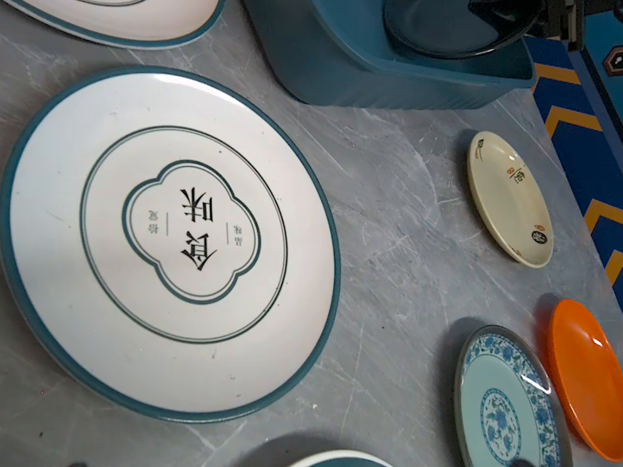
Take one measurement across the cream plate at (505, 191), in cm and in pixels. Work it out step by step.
Physical size ~ 15.3 cm
Edge pixels: (475, 136), (543, 264)
Apparent size = sqrt((543 - 475)**2 + (264 - 136)**2) = 145 px
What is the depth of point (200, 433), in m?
0.21
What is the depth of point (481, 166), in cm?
47.1
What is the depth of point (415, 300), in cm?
33.3
